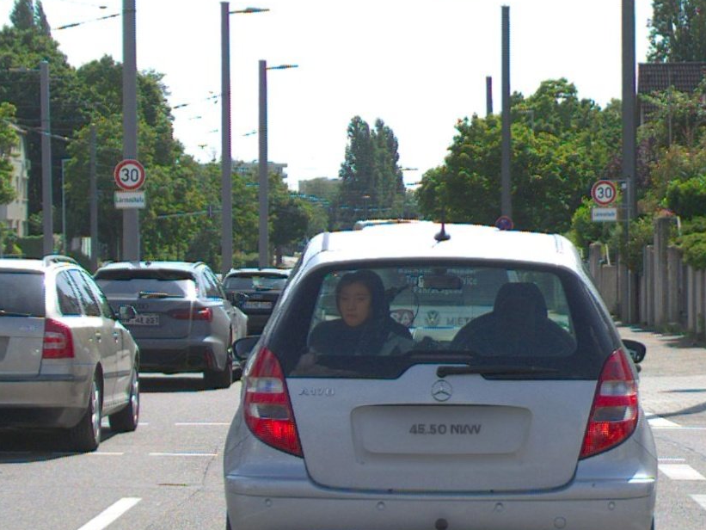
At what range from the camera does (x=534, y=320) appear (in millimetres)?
12157

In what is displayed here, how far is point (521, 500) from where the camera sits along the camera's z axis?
11057mm

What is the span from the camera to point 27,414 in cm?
2122

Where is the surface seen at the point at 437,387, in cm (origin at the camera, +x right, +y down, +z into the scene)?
(32, 46, 1111)

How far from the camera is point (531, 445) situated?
10965mm

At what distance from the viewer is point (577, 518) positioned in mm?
11022

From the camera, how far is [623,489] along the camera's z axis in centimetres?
1108

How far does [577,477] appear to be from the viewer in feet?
36.4

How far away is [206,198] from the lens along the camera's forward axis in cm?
5725

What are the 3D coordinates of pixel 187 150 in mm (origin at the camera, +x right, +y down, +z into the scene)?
(-3195, -2169, 56766)

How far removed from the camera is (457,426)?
1108 centimetres
